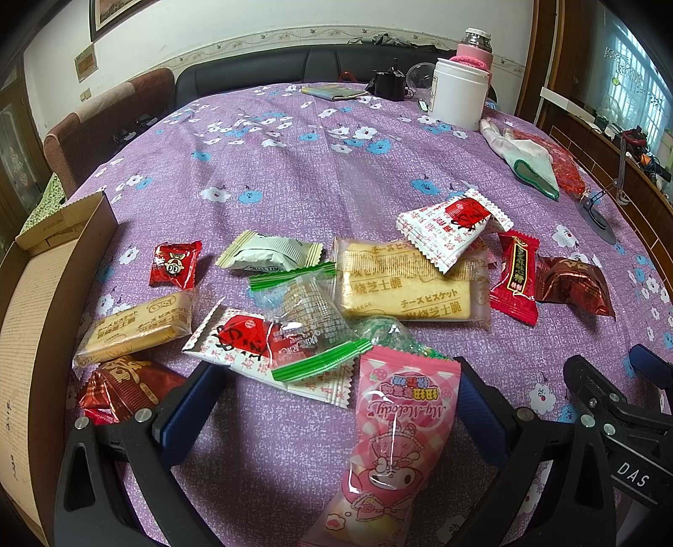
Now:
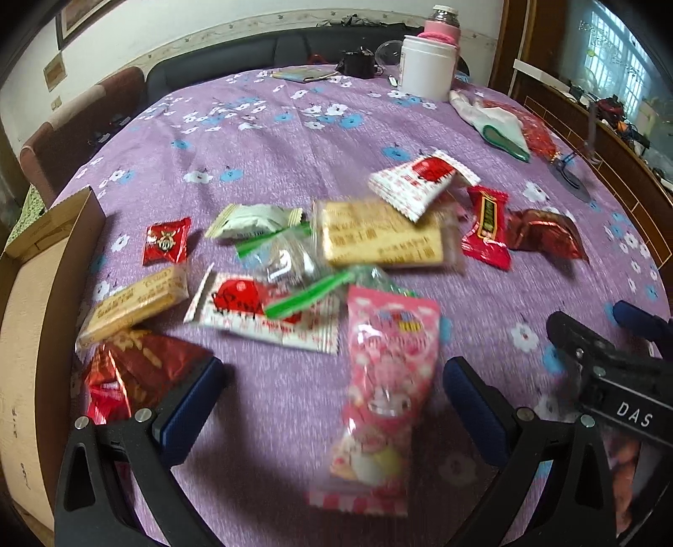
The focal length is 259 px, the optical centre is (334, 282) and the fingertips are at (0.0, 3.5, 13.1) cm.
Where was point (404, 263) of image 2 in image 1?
[427, 317]
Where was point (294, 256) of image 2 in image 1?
[309, 305]
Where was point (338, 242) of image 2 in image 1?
[359, 289]
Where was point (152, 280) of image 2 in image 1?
[156, 306]
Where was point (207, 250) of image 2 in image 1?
[217, 280]
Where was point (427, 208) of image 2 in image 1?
[459, 258]
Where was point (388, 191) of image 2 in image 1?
[418, 235]
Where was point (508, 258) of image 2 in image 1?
[535, 312]
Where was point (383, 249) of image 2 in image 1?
[407, 301]
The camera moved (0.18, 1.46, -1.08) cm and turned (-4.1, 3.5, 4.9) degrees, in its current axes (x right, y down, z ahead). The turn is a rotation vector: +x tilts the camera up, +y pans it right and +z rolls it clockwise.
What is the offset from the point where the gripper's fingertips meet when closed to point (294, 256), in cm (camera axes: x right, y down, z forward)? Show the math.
Same point in image 1: (309, 305)
Lens distortion: small
Corrected for the turn = (309, 305) rotated by (4.1, -3.5, -4.9) degrees = (294, 289)
Disparity in y = 289 - 256 = 33 px
Pixels from centre = 289 - 282 = 7 px
Depth = (focal length × move down - pixels from centre × move ahead) / disparity = (259 × 1.46 - 7 × (-1.08)) / 33 = (378.14 - (-7.56)) / 33 = 385.7 / 33 = 11.7 cm
Right of the camera = (x - centre x) × depth / focal length = (294 - 334) × 11.7 / 259 = -1.8 cm
Down from the camera = (y - centre y) × depth / focal length = (256 - 282) × 11.7 / 259 = -1.2 cm
From the fingertips = (right, down, depth) - fingertips = (-1.8, -1.2, 11.7) - (0.0, 3.5, 13.1) = (-1.8, -4.7, -1.4) cm
Between the fingers? no
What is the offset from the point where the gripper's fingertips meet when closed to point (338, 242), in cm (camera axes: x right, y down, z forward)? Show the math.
Same point in image 1: (359, 289)
Lens distortion: small
Corrected for the turn = (359, 289) rotated by (4.1, -3.5, -4.9) degrees = (343, 269)
Disparity in y = 269 - 242 = 27 px
Pixels from centre = 269 - 282 = -13 px
Depth = (focal length × move down - pixels from centre × move ahead) / disparity = (259 × 1.46 - (-13) × (-1.08)) / 27 = (378.14 - 14.04) / 27 = 364.1 / 27 = 13.5 cm
Right of the camera = (x - centre x) × depth / focal length = (338 - 334) × 13.5 / 259 = 0.2 cm
Down from the camera = (y - centre y) × depth / focal length = (242 - 282) × 13.5 / 259 = -2.1 cm
From the fingertips = (right, down, depth) - fingertips = (0.2, -2.1, 13.5) - (0.0, 3.5, 13.1) = (0.2, -5.6, 0.4) cm
Between the fingers? no
